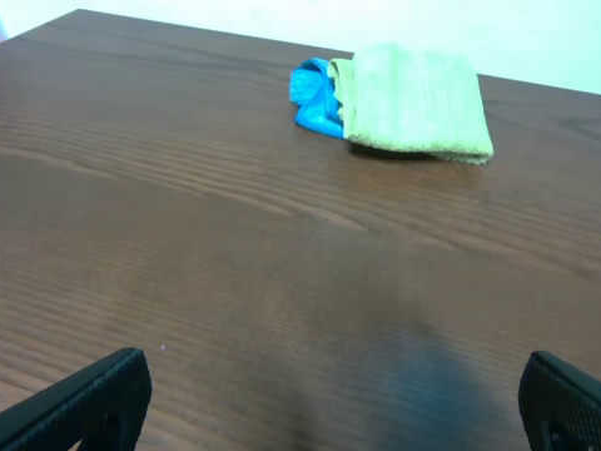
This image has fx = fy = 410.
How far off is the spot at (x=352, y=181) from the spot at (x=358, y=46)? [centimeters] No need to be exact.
approx. 31 cm
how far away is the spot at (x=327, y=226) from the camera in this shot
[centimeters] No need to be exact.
approx. 33 cm
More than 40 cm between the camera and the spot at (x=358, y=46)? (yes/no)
yes
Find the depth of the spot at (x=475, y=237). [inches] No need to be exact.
approx. 13 in
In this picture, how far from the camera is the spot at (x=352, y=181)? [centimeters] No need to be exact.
approx. 37 cm
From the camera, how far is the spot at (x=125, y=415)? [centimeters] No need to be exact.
approx. 9 cm
